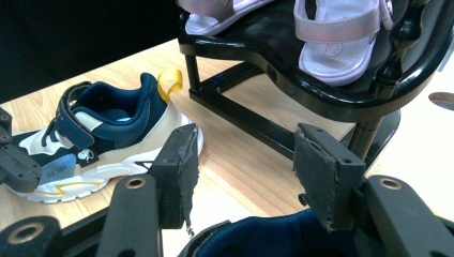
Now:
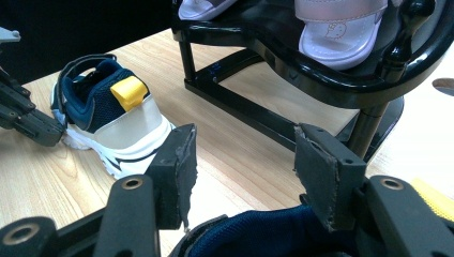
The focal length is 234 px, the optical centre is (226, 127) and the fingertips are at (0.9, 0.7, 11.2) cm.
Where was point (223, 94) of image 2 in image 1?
[226, 104]
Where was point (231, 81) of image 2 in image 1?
[234, 92]
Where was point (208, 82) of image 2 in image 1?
[211, 93]
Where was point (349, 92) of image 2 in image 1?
[346, 107]
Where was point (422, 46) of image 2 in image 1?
[412, 66]
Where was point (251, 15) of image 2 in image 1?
[254, 31]
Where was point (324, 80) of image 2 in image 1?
[322, 95]
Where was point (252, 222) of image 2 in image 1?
[253, 227]
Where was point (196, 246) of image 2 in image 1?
[203, 248]
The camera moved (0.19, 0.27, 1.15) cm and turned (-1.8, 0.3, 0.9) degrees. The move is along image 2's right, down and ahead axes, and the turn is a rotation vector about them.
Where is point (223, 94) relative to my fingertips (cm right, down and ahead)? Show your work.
Match in image 1: (226, 104)
Lens distortion: small
Without the rotation = (226, 104) rotated by (1.8, -0.3, -0.9) degrees = (224, 97)
Disparity in y = 97 − 94 = 3 px, too small to triangulate
Depth by eye ≈ 32.3 cm
Right of the camera = (x − centre x) × depth ÷ focal length = (223 − 226) × 32.3 ÷ 234 = -0.4 cm
Down from the camera = (y − centre y) × depth ÷ focal length = (94 − 127) × 32.3 ÷ 234 = -4.6 cm
Offset = (right, down, depth) − fingertips = (-0.4, -4.6, 32.3) − (0.9, 0.7, 11.2) = (-1.3, -5.3, 21.1) cm
Is that point where the fingertips would close? no
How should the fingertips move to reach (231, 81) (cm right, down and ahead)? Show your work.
Match in image 1: (234, 92)
Lens distortion: small
Without the rotation = (234, 92) rotated by (1.8, -0.3, -0.9) degrees = (232, 84)
Disparity in y = 84 − 81 = 3 px, too small to triangulate
Depth by eye ≈ 36.7 cm
Right of the camera = (x − centre x) × depth ÷ focal length = (231 − 226) × 36.7 ÷ 234 = 0.8 cm
Down from the camera = (y − centre y) × depth ÷ focal length = (81 − 127) × 36.7 ÷ 234 = -7.2 cm
Offset = (right, down, depth) − fingertips = (0.8, -7.2, 36.7) − (0.9, 0.7, 11.2) = (-0.1, -7.9, 25.5) cm
Is that point where the fingertips would close? no
